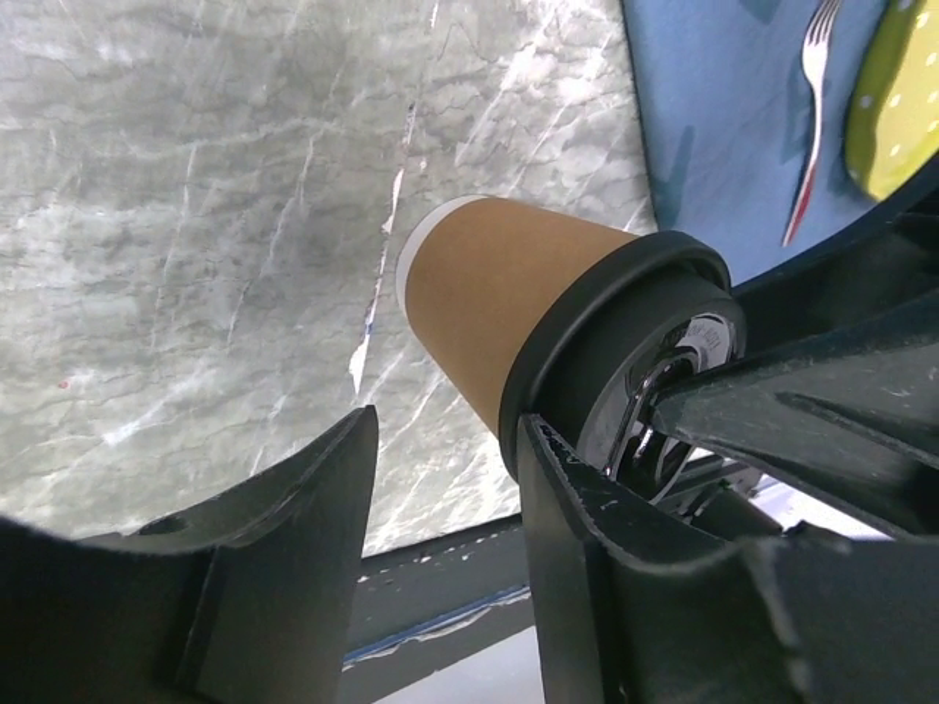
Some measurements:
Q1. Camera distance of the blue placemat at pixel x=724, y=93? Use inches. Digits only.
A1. 10.2

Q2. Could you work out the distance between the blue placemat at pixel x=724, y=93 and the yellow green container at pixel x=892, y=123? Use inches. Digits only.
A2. 7.1

